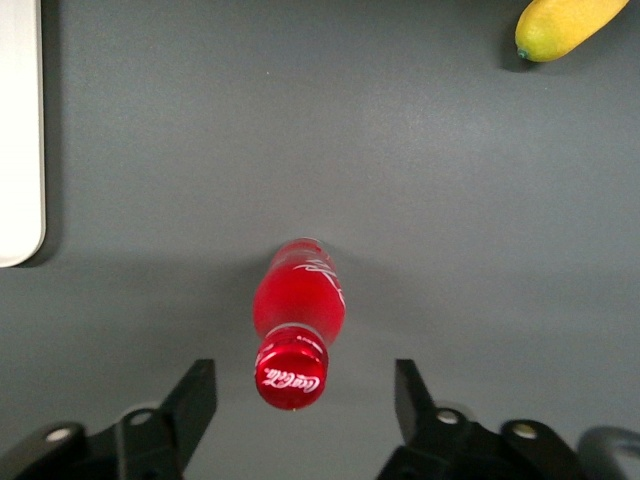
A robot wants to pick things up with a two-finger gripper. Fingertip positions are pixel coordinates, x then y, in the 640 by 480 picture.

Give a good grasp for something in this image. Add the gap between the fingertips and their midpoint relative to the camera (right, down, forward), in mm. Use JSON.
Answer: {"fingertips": [[238, 330], [348, 335]], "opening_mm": 48, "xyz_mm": [-14, 40, 168]}

